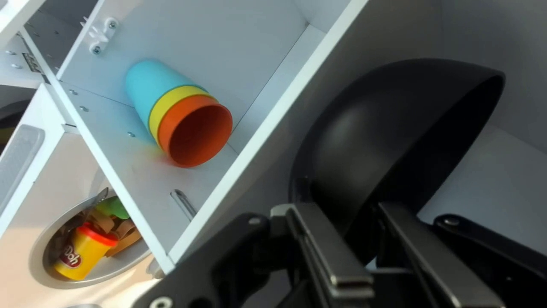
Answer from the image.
Find the real distance, not the image one, between the black bowl at x=384, y=123 and the red-lidded yellow tub at x=85, y=252. I need it in inches. Say it as you would aloud. Answer: Fourteen inches.
Give the depth of the black bowl at x=384, y=123 relative to the camera. I need it in inches. Say it as you would aloud. Answer: Six inches.
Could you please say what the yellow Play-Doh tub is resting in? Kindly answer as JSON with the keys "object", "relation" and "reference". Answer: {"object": "yellow Play-Doh tub", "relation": "in", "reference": "silver basin"}
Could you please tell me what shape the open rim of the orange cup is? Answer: Round
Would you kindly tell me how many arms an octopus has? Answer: Eight arms
Which of these two is further from the camera: the red-lidded yellow tub at x=85, y=252, the point at x=385, y=87? Answer: The red-lidded yellow tub at x=85, y=252.
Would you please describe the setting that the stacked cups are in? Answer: The cups are in a white, open compartment that looks like part of a shelf or cabinet.
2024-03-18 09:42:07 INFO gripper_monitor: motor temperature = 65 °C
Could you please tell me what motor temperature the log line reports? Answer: The log line reports a motor temperature of 65 °C.
